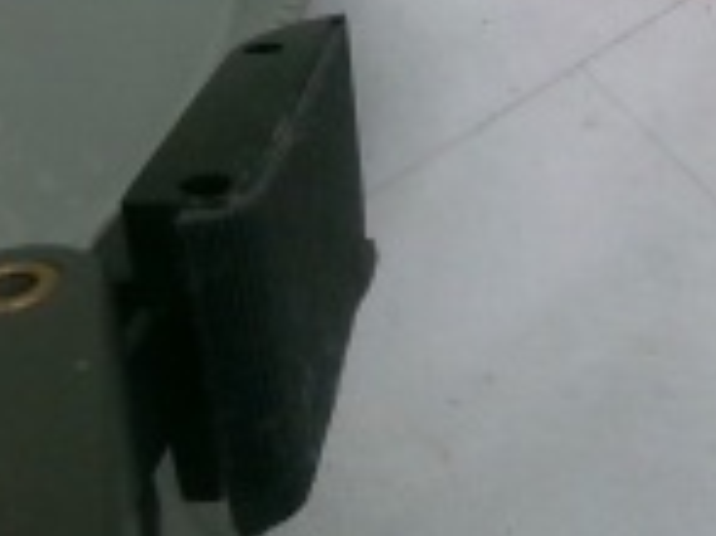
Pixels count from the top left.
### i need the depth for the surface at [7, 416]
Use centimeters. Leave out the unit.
7.2

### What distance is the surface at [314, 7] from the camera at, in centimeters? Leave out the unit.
20.1

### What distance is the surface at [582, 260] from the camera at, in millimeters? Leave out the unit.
169

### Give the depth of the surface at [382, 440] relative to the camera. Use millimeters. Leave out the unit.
161

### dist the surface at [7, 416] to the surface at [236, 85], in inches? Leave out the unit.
1.6

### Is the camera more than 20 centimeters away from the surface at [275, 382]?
no

